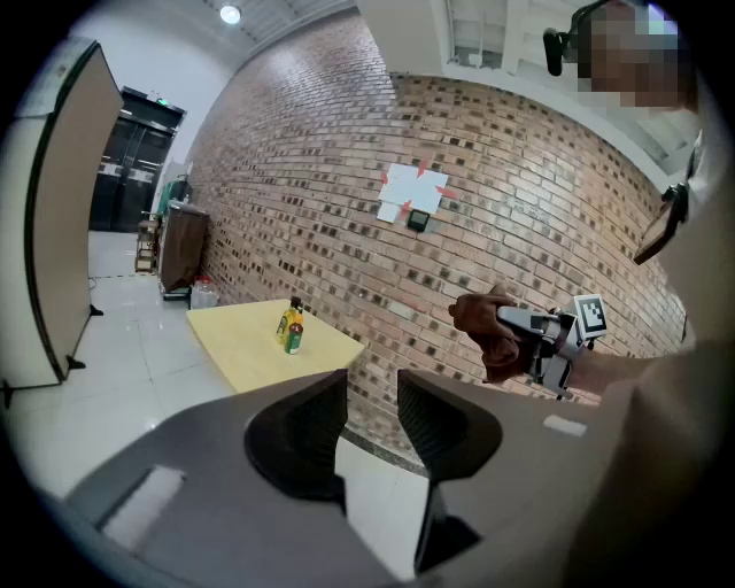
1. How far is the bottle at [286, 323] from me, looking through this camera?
24.6 inches
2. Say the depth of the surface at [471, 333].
10.2 inches
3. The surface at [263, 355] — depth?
21.3 inches
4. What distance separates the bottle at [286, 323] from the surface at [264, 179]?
49.5 inches
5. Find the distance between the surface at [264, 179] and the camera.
44.9 inches
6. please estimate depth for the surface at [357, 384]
36.8 inches
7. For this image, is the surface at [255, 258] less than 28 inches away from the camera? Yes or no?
no
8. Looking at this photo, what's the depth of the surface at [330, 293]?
37.8 inches
